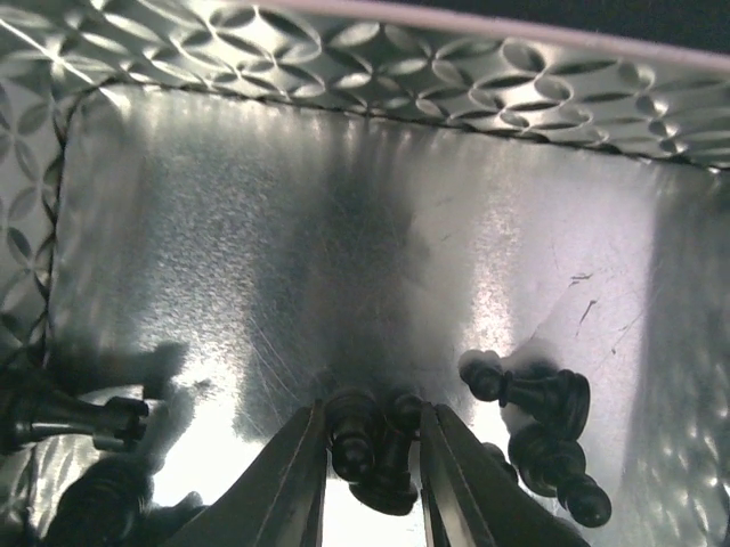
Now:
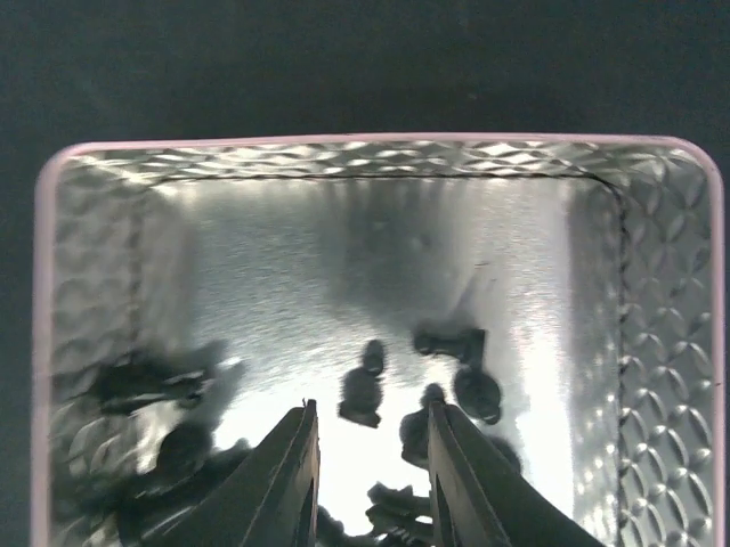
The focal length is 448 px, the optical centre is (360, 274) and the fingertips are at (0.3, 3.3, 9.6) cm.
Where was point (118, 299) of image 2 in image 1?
[18, 261]
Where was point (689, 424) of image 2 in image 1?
out of view
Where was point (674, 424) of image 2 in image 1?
out of view
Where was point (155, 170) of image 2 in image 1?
[100, 55]
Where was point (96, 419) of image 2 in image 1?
out of view
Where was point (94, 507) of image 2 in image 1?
out of view
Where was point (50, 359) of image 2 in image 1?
out of view
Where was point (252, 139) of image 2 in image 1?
out of view
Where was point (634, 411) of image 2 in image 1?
out of view
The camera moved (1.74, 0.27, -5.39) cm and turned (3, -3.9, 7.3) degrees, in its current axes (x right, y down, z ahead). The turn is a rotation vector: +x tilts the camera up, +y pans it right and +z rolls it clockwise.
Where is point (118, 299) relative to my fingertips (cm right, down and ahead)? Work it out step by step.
Match in image 1: (18, 261)
Lens distortion: small
With the camera's turn undone = (18, 261) rotated by (-3, 3.9, -7.3) degrees = (66, 324)
Shift in x = 66 − 118 = -52 px
Pixels from centre = 66 − 360 = -294 px
Depth = (focal length × move right − pixels from centre × move ahead) / shift = (448 × 1.74 − (-294) × (-5.39)) / (-52) = (779.52 − 1584.66) / (-52) = -805.14 / (-52) = 15.5 cm
Right of the camera = (x − centre x) × depth / focal length = (118 − 360) × 15.5 / 448 = -8.4 cm
Down from the camera = (y − centre y) × depth / focal length = (299 − 274) × 15.5 / 448 = 0.9 cm
Offset = (right, down, depth) − fingertips = (-8.4, 0.9, 15.5) − (0.3, 3.3, 9.6) = (-8.7, -2.4, 5.9) cm
Would the fingertips close on that exact spot? no
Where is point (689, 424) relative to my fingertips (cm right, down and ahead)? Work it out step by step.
Match in image 1: out of view, so can't triangulate
Depth by eye ≈ 11.7 cm
Right of the camera = (x − centre x) × depth / focal length = (689 − 360) × 11.7 / 448 = 8.6 cm
Down from the camera = (y − centre y) × depth / focal length = (424 − 274) × 11.7 / 448 = 3.9 cm
Offset = (right, down, depth) − fingertips = (8.6, 3.9, 11.7) − (0.3, 3.3, 9.6) = (8.3, 0.6, 2.1) cm
Would the fingertips close on that exact spot? no
